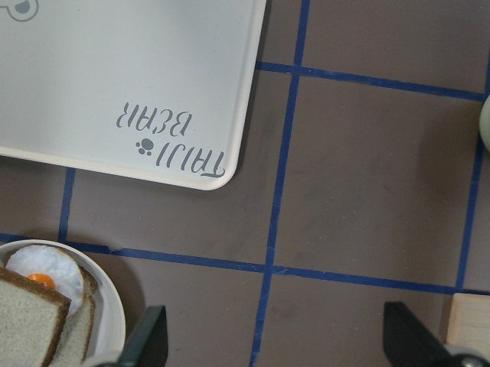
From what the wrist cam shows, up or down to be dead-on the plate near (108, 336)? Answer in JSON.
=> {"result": "down"}
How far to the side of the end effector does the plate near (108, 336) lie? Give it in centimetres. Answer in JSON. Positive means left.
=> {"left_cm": 17.4}
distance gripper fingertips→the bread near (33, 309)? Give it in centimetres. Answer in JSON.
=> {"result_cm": 32.5}
